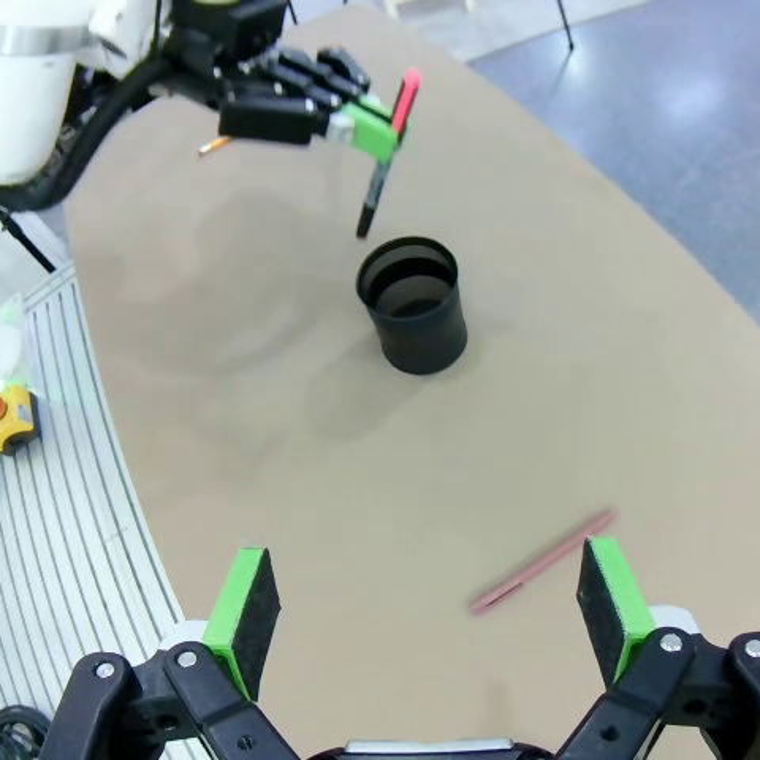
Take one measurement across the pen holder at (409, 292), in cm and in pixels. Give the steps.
Actual size: about 12.0 cm
Opposite edges: (391, 241), (445, 366)
Size in the image = sqrt((445 - 391)^2 + (366 - 241)^2) = 136 px
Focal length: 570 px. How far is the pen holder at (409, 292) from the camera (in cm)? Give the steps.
Distance = focal length * actual size / size in the image = 570 * 12.0 / 136 = 50.3 cm
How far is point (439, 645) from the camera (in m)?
0.425
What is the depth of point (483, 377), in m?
0.513
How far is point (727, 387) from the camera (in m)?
0.473
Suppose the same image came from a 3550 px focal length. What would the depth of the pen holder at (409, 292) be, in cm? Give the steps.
Distance = focal length * actual size / size in the image = 3550 * 12.0 / 136 = 313.2 cm
